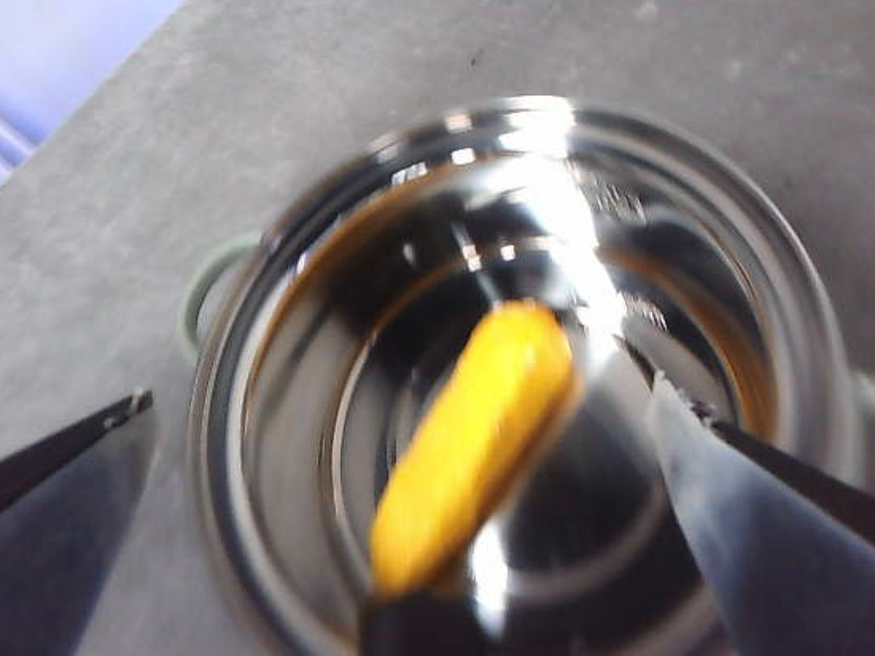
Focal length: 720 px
Would the gripper have to move left or right to meet the corn at (x=476, y=441)? Tell me briefly.
Answer: Right, that's it.
Robot self-check: advance 6cm in gripper direction; still short of the corn at (x=476, y=441)? Yes or no?
Answer: Yes.
For the corn at (x=476, y=441), give the up-or-down offset from the gripper's boresight in the wrist image. A rough figure will do. Tell me briefly.
Answer: Shift 10cm down to line up.
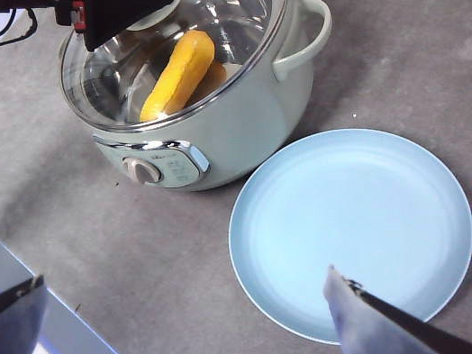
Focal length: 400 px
Would the gripper have to move left or right to meet the corn? Tell me briefly.
Answer: Left, that's it.
Robot self-check: advance 73cm in gripper direction; still short of the corn? Yes or no?
Answer: No.
For the corn, give the up-or-down offset from the gripper's boresight in the wrist image. A rough figure will do. Tell me briefly.
Answer: Shift 5cm up to line up.
